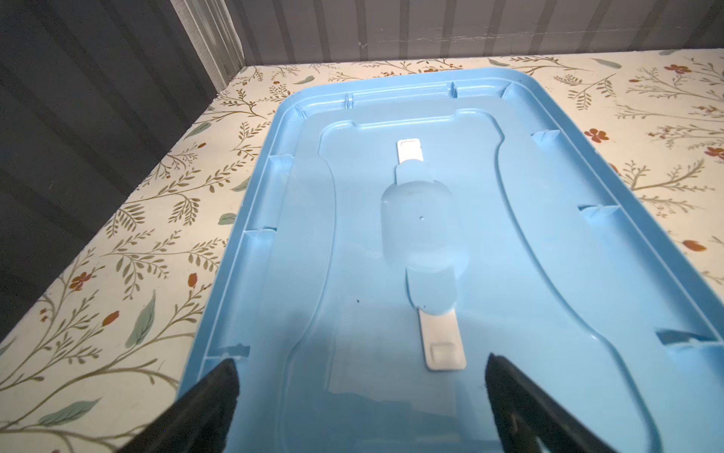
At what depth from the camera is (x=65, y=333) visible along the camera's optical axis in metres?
0.157

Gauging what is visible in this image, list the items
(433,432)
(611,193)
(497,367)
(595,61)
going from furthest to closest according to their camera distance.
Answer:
(595,61), (611,193), (433,432), (497,367)

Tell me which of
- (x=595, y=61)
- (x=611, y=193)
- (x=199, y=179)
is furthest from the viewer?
(x=595, y=61)

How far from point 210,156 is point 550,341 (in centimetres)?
29.2

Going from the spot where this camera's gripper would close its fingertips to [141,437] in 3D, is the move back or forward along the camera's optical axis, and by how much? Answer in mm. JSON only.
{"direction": "back", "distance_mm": 33}

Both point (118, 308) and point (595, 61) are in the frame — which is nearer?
point (118, 308)

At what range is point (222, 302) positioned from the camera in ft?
0.477

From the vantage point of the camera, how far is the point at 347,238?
16.9 centimetres

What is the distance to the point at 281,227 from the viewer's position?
7.05 inches

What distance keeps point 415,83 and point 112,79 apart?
30.6cm

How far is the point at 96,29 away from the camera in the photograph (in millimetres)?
239

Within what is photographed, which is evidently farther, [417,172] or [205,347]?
[417,172]

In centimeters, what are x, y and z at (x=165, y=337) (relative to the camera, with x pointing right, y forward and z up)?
(-11.5, 14.8, -6.0)

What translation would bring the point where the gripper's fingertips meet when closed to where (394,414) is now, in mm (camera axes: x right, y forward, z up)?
(15, 19, -27)

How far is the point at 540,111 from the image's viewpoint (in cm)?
22.0

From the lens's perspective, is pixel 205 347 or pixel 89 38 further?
pixel 89 38

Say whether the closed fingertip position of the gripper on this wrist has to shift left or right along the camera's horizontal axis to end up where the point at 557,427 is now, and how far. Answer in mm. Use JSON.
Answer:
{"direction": "right", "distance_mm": 49}

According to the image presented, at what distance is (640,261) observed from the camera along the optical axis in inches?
5.52

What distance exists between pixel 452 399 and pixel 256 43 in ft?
1.541

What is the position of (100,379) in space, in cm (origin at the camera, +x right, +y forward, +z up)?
(-14.3, 13.9, -7.8)

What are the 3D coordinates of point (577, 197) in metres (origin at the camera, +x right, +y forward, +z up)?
(0.143, 0.169, 0.018)

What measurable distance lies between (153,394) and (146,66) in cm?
32.6

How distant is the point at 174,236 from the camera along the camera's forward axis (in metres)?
0.193

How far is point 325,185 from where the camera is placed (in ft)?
0.651

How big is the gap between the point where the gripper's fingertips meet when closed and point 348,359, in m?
0.035

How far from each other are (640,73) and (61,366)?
0.512 meters

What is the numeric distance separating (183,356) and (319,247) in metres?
0.093
